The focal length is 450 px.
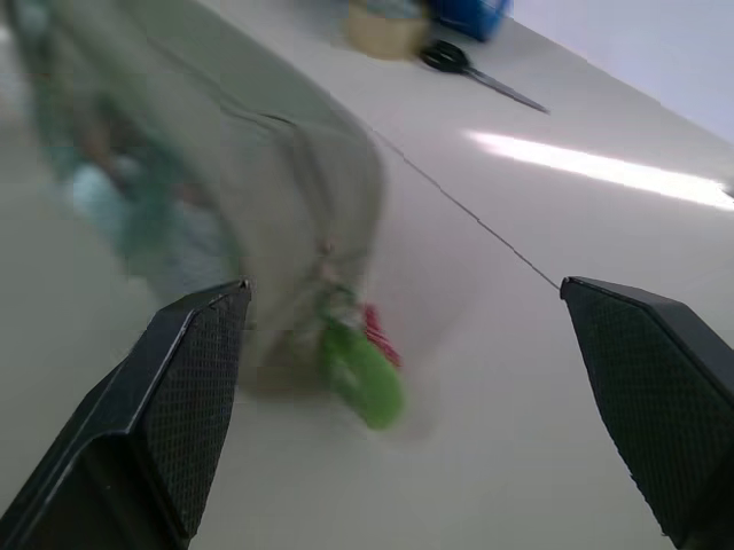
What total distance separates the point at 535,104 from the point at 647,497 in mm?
571

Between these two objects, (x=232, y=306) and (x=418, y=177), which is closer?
(x=232, y=306)

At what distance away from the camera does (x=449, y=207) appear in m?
0.409

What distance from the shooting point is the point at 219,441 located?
0.265 feet

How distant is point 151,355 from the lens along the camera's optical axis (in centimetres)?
6.6

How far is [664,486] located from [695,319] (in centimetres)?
2.7

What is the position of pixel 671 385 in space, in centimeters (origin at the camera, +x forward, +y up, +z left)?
(6.7, -1.7, -4.6)

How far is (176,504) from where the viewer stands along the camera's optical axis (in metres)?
0.063

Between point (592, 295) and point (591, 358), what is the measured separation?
0.042 feet

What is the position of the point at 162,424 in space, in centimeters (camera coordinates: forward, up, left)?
(6.1, -2.0, 2.7)

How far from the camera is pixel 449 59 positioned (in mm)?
580

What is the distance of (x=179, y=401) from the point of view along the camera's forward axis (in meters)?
0.066

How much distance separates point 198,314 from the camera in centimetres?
7.5

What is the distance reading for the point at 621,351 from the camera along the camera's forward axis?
0.080 meters

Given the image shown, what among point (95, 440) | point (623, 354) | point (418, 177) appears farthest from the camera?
point (418, 177)

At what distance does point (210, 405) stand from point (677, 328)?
0.076 m

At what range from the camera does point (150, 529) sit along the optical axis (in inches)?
2.46

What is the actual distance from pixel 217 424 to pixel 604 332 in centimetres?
7.4

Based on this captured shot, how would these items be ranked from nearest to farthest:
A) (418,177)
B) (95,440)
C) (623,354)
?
1. (95,440)
2. (623,354)
3. (418,177)

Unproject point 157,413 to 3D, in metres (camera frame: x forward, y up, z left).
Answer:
(0.060, -0.019, 0.027)

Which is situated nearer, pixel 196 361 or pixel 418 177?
pixel 196 361

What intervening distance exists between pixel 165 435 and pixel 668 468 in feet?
0.242

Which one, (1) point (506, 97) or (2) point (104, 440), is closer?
(2) point (104, 440)
